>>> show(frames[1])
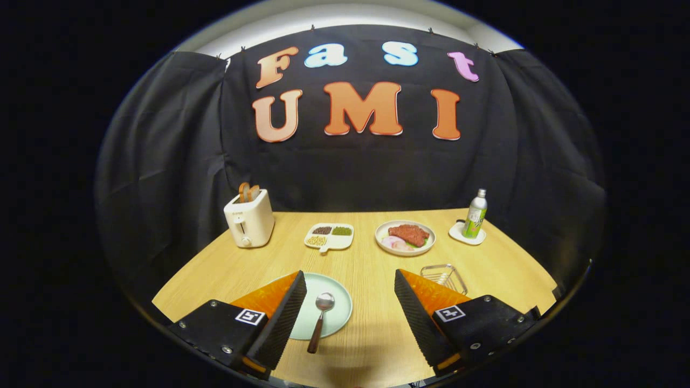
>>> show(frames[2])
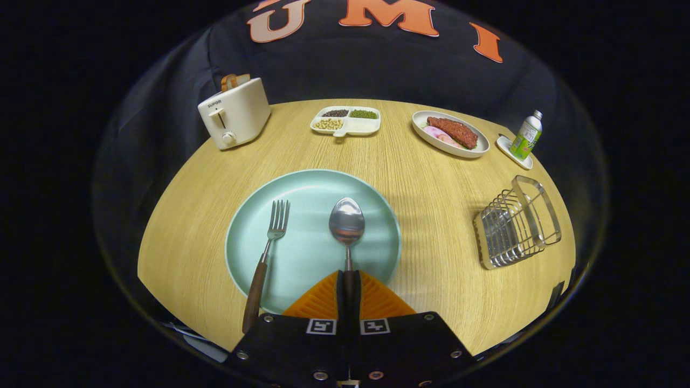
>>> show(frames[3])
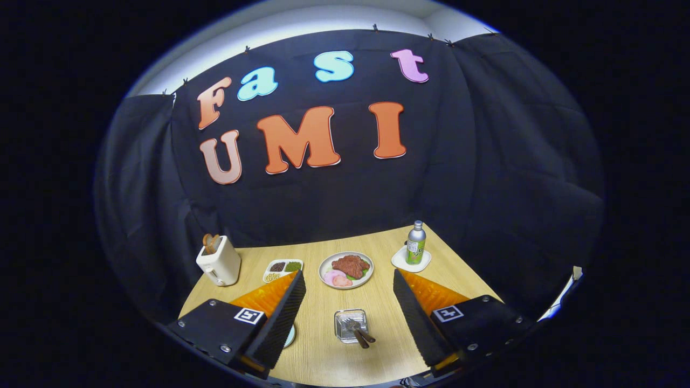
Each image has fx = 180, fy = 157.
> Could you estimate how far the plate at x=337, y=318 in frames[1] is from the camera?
26.5 centimeters
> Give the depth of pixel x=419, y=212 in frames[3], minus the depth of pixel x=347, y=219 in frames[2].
71.8 centimeters
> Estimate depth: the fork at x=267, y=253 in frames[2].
17.2 centimeters
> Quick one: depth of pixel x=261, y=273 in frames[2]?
14.6 centimeters
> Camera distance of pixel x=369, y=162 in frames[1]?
79.8 centimeters
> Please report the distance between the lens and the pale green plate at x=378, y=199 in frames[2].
21.1 centimeters
